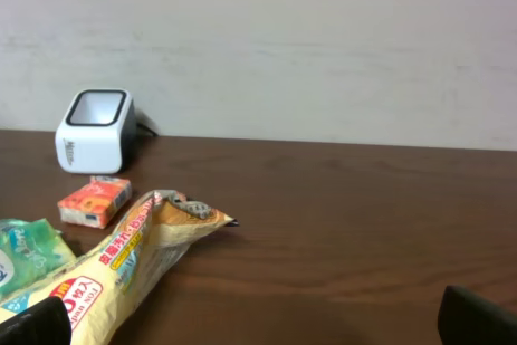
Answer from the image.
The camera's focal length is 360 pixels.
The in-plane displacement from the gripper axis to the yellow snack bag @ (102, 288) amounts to 94 millimeters to the left and 81 millimeters down.
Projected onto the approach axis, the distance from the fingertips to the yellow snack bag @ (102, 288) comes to 113 millimeters.
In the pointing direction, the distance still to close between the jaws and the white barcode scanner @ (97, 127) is 395 millimeters.
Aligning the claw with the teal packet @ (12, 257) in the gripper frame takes 188 millimeters to the left and 94 millimeters down.
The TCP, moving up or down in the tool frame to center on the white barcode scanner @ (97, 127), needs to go 47 millimeters down.
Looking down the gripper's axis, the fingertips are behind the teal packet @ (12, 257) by 167 millimeters.
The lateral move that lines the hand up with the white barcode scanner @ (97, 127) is 199 millimeters to the left.
